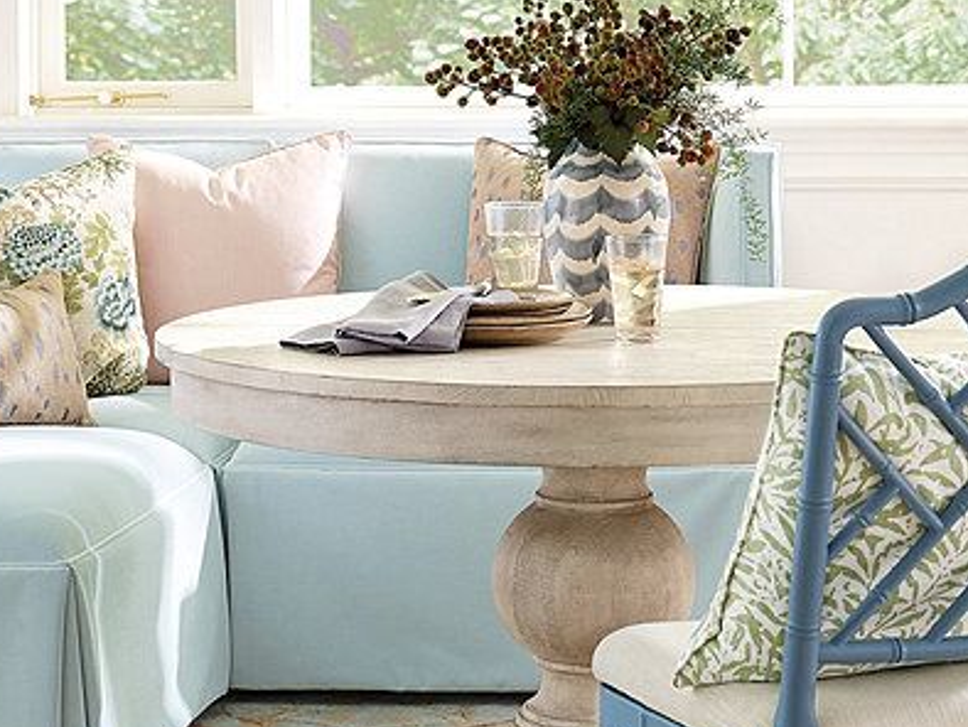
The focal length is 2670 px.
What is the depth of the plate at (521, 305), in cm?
342.2
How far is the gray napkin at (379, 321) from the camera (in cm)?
329.1
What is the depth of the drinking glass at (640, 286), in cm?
343.6
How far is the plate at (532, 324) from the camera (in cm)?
335.5
